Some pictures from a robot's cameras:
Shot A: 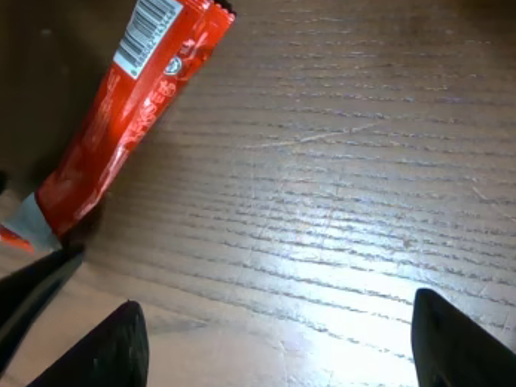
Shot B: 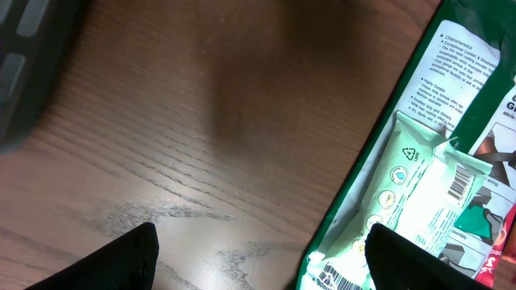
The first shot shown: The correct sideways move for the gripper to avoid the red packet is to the right.
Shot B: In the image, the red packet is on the right.
